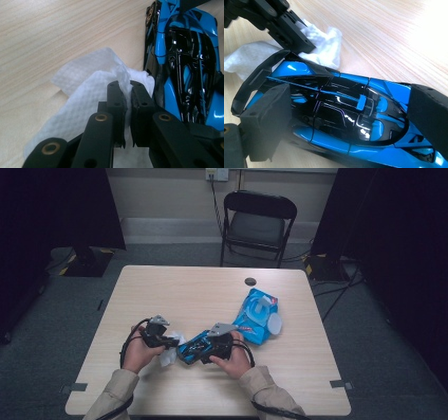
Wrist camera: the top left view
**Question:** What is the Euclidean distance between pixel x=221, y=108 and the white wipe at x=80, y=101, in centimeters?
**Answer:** 10.1

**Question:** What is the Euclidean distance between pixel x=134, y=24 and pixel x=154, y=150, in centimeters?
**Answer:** 13.1

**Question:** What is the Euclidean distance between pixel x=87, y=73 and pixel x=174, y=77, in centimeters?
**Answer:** 6.5

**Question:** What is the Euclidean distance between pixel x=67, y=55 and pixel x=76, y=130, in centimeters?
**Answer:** 7.0

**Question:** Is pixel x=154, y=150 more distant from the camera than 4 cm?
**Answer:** yes

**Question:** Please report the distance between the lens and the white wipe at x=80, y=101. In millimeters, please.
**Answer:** 96

